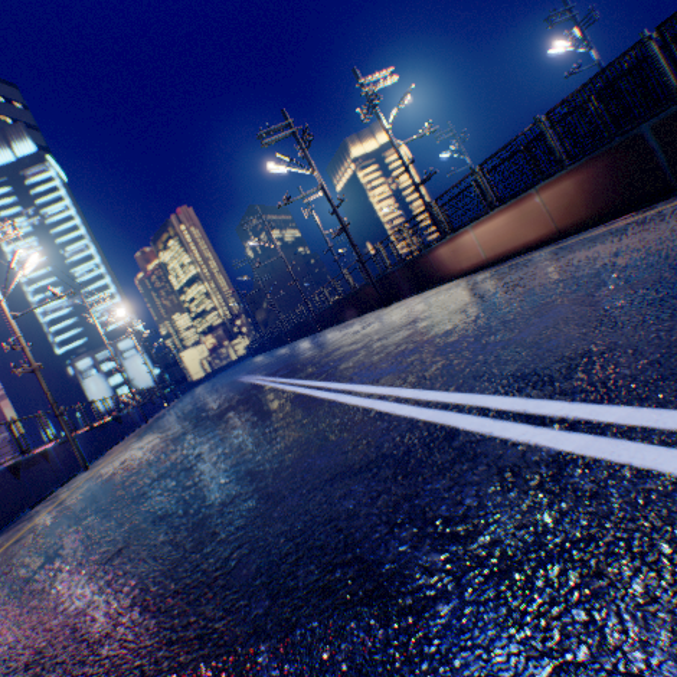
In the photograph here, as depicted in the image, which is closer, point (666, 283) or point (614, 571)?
point (614, 571)

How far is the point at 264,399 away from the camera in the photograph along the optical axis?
31.5ft

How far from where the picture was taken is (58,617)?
3130 mm

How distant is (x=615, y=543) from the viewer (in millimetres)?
1479

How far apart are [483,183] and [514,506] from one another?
12119 millimetres

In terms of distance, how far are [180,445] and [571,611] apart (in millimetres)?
8763

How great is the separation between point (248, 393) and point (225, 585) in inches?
421

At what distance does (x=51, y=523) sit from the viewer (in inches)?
299

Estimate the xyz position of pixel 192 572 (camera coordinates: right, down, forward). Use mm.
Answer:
(-887, 1398, 2767)

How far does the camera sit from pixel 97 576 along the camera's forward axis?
11.7 feet

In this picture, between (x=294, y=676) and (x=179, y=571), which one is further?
(x=179, y=571)

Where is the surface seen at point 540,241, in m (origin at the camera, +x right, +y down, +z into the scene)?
(4.86, -2.39, 11.58)

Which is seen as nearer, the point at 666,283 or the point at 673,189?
the point at 666,283

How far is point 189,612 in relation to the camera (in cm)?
231

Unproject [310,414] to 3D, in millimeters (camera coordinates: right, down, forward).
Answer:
(-369, 917, 5681)

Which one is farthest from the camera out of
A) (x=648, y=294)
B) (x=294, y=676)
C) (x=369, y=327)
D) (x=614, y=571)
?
(x=369, y=327)

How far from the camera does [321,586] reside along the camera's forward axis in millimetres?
1982

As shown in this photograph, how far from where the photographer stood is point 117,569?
350 centimetres

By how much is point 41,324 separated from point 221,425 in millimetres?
81329

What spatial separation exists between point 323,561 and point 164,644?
820mm

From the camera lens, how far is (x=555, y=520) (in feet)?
5.59

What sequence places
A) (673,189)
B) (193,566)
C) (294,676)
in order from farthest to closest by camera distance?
1. (673,189)
2. (193,566)
3. (294,676)

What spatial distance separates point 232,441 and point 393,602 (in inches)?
204
